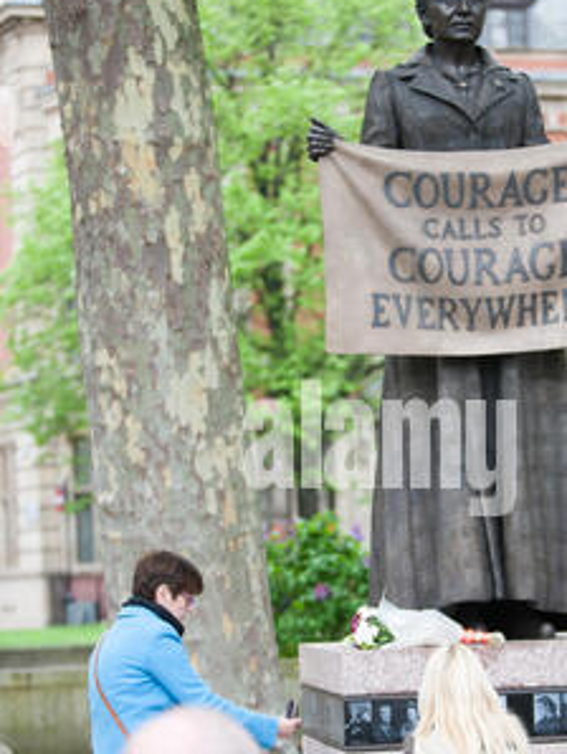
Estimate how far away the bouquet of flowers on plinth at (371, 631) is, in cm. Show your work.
Endpoints: (348, 638), (393, 638)
True size ≈ 15.9 cm
Apparent size = 393 - 348 = 45 px
Focal length ≈ 3230 px
Depth = focal length * true size / apparent size = 3230 * 15.9 / 45 = 1141.3 cm
